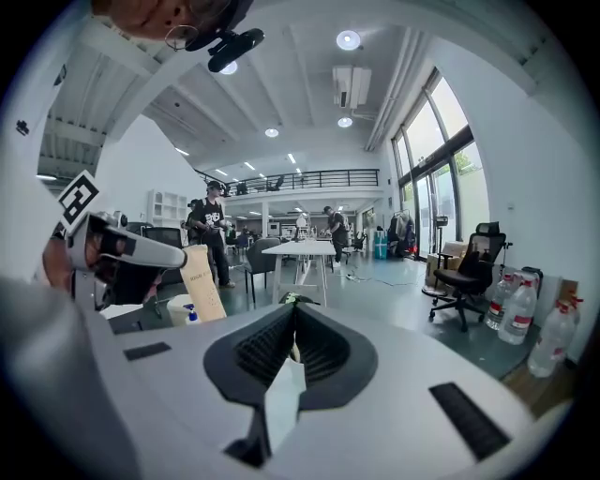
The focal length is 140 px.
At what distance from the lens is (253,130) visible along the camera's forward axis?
221.67 inches

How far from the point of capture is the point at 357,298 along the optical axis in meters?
1.708

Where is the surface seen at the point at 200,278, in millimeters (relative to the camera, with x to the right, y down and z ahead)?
(-127, 54, 156)

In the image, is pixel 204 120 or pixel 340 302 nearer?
pixel 340 302

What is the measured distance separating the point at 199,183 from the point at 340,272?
4659mm

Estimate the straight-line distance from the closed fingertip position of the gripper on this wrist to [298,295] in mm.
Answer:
1395

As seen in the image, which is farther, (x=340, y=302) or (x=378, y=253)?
(x=378, y=253)

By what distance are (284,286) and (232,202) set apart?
663.4 cm

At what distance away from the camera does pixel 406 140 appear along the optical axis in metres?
3.196

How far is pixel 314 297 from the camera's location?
1.782 metres

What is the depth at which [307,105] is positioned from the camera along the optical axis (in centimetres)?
427.1

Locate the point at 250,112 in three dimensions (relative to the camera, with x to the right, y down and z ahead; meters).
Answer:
(-1.977, -5.121, 4.542)

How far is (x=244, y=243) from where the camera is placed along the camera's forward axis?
5.344 meters

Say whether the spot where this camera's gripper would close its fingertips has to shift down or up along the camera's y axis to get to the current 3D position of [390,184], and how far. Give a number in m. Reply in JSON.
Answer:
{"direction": "up", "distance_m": 1.910}

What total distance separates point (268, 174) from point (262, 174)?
360 mm

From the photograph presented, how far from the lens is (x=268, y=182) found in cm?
661.6

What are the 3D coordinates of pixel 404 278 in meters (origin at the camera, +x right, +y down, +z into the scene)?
(1.916, 0.769, 2.172)

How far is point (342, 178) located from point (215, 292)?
249.58 inches

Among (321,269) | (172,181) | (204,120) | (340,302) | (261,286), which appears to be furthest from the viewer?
(204,120)

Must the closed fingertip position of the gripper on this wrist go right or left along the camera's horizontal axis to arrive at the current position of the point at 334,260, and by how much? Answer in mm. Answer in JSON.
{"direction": "right", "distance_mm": 881}

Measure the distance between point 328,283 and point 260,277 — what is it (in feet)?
4.386

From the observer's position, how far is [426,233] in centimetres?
293.4

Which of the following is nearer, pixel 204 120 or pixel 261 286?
pixel 261 286

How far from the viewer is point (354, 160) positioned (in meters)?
5.546

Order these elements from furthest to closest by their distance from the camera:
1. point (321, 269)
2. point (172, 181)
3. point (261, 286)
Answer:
1. point (172, 181)
2. point (261, 286)
3. point (321, 269)

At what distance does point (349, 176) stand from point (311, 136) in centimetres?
246.5

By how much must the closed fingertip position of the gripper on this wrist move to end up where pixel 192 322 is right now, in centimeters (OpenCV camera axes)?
(-36.6, 24.7, 27.7)
